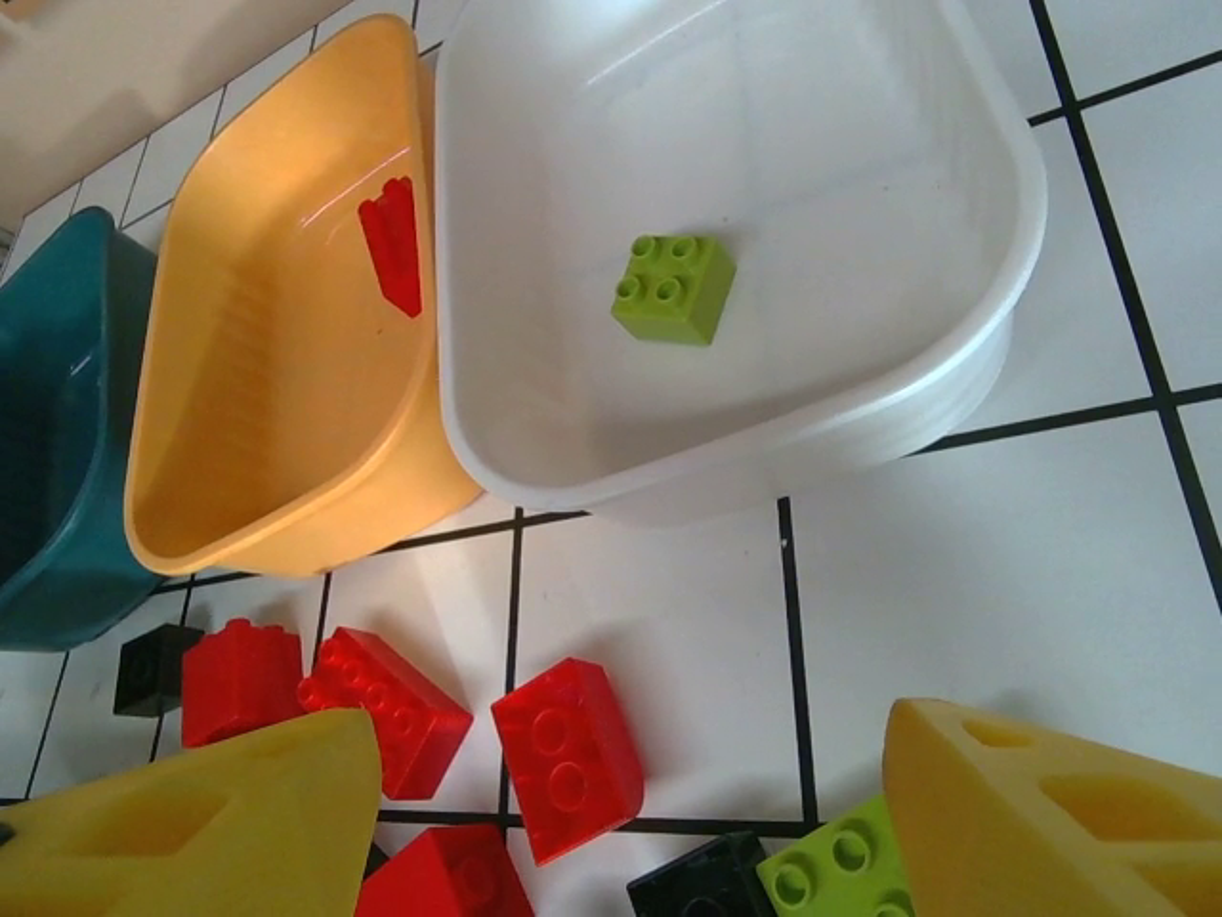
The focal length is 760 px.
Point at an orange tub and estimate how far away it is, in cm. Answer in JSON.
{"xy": [291, 449], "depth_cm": 35.7}
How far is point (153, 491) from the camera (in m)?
0.303
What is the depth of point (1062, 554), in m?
0.187
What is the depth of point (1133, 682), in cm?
17.1
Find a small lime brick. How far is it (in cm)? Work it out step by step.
Pixel: (673, 291)
Edges: (620, 282), (728, 293)
Apparent span = √((728 − 620)² + (293 − 282)²) = 109 px
Physical span ≈ 3.7 cm
Distance from the camera = focal length × physical span / apparent span = 760 × 3.7 / 109 = 25.8 cm
